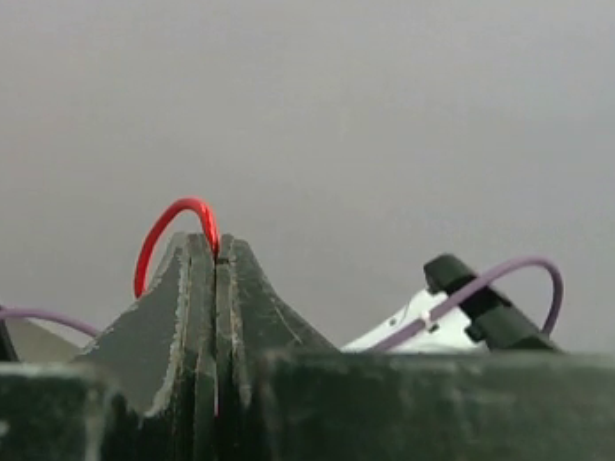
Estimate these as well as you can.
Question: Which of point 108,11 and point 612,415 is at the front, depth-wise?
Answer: Point 612,415

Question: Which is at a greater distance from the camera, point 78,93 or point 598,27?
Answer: Point 78,93

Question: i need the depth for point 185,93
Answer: ~82.3 cm

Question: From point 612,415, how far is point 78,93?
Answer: ~88.7 cm

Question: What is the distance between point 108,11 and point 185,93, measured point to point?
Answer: ~13.6 cm

